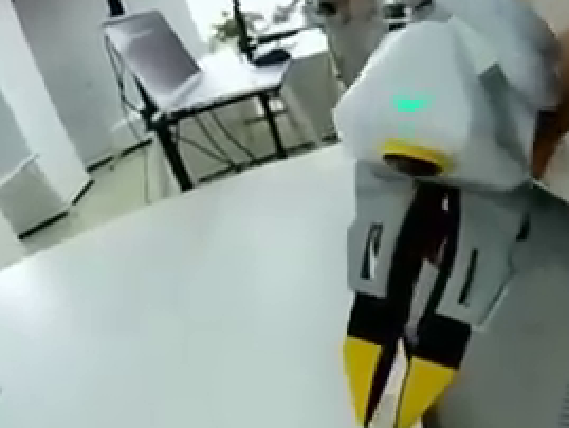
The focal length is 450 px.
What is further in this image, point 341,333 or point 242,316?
point 242,316

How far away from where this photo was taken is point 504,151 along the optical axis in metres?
0.137

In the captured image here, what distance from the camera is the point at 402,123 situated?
0.144 metres

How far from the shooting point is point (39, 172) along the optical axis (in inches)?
148.37

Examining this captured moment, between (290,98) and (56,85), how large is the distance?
370.1cm

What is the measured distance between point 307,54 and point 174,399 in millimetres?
1842

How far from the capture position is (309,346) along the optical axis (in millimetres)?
405

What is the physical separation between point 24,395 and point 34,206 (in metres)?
3.976

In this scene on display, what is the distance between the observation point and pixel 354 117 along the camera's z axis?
15.6 cm

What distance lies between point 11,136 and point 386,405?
14.635ft

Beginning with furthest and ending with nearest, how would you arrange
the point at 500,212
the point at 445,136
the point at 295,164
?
1. the point at 295,164
2. the point at 500,212
3. the point at 445,136

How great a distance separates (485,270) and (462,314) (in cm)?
2.3

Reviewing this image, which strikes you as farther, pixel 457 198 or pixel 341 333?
pixel 341 333

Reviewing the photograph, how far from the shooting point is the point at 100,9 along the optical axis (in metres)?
4.194

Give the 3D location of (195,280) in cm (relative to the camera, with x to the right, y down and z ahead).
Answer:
(-11.7, 8.4, 57.8)

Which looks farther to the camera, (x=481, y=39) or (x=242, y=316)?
(x=242, y=316)

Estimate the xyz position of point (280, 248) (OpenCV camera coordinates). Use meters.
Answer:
(-0.005, 0.044, 0.571)

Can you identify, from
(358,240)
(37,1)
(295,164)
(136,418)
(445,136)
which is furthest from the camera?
(37,1)

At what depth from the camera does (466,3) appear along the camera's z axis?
0.449 feet

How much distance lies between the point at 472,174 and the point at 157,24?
1.095m

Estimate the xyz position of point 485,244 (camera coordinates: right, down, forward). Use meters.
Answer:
(0.088, 0.011, 0.184)

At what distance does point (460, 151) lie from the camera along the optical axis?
0.139 meters

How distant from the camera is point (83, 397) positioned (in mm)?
454
